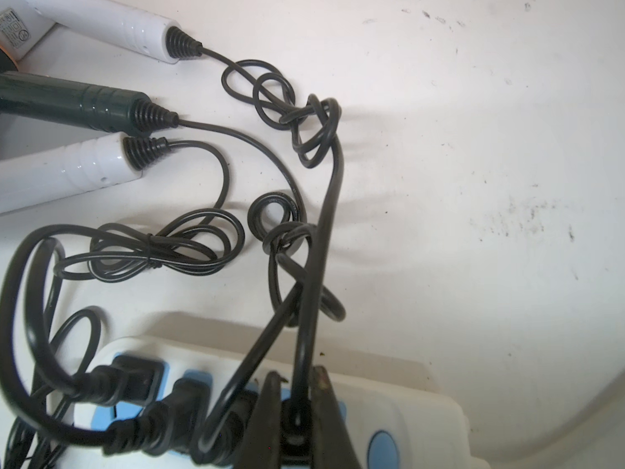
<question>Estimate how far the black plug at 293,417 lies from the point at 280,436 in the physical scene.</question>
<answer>1 cm</answer>
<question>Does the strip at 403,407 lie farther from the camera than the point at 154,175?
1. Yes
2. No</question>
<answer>2. No</answer>
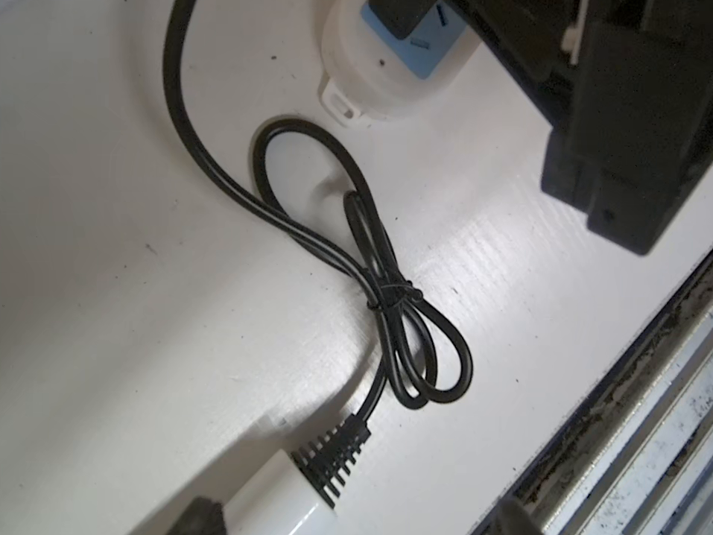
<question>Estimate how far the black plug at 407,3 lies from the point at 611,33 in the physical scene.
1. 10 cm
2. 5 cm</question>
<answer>1. 10 cm</answer>
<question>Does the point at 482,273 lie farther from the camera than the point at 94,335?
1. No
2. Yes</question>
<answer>2. Yes</answer>
